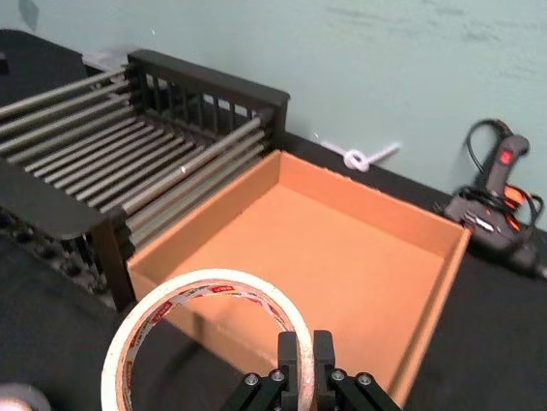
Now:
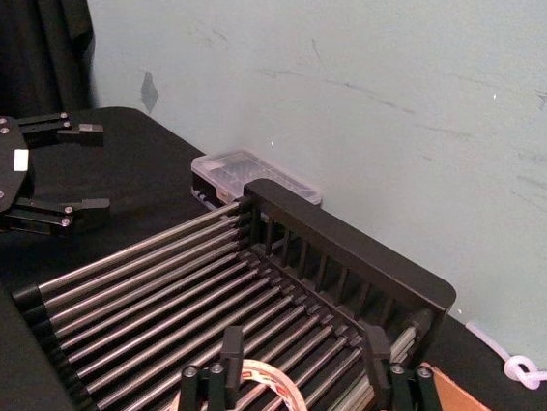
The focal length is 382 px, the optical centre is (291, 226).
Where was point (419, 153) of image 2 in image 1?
[262, 7]
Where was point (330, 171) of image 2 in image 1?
[203, 44]
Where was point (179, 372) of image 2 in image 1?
[95, 186]
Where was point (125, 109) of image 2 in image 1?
[6, 31]
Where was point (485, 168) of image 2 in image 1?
[305, 7]
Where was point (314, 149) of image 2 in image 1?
[188, 27]
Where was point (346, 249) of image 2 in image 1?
[210, 81]
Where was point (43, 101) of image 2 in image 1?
out of view
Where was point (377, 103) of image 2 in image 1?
out of view
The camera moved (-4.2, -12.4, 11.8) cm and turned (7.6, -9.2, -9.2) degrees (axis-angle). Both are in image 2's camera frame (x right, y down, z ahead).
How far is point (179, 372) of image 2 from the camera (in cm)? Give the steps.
In image 1: (95, 186)
Lens distortion: small
Without the rotation = (95, 186) rotated by (-7.6, 9.2, 9.2) degrees = (173, 214)
Disparity in y = 214 - 372 = -158 px
Pixels from centre = 214 - 226 = -12 px
Depth = (focal length * move down - pixels from centre * move ahead) / disparity = (382 * (-12.4) - (-12) * 11.8) / (-158) = (-4736.8 - (-141.6)) / (-158) = -4595.2 / (-158) = 29.1 cm
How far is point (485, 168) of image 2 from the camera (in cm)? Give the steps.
In image 1: (305, 7)
Lens distortion: small
Without the rotation = (305, 7) rotated by (-7.6, 9.2, 9.2) degrees = (394, 75)
Disparity in y = 75 - 168 = -93 px
Pixels from centre = 75 - 226 = -151 px
Depth = (focal length * move down - pixels from centre * move ahead) / disparity = (382 * (-12.4) - (-151) * 11.8) / (-93) = (-4736.8 - (-1781.8)) / (-93) = -2955 / (-93) = 31.8 cm
